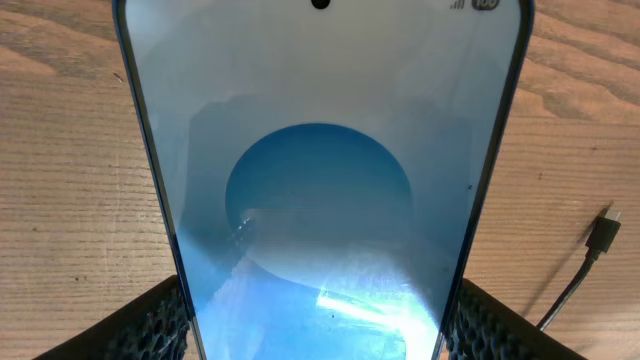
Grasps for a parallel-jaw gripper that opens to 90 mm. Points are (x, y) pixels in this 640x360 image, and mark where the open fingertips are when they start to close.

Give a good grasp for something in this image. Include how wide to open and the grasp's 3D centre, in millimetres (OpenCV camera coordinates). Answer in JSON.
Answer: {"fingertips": [[563, 225], [594, 277]], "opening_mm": 62, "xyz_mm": [179, 51, 223]}

